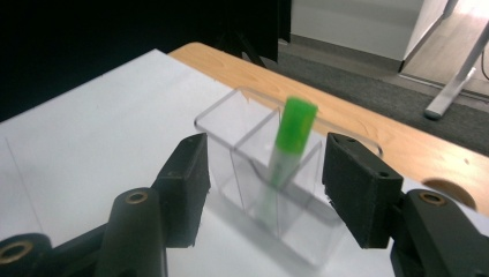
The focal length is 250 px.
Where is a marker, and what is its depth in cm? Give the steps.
Position in the image: (288, 149)
Edge pixels: (270, 158), (296, 167)
Apparent size = sqrt((296 - 270)^2 + (167 - 158)^2) = 28 px
Real size: about 2.2 cm
Depth = focal length * real size / apparent size = 250 * 2.2 / 28 = 19.6 cm
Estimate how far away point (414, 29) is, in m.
1.315
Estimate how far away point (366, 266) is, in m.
0.206
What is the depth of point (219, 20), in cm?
137.8
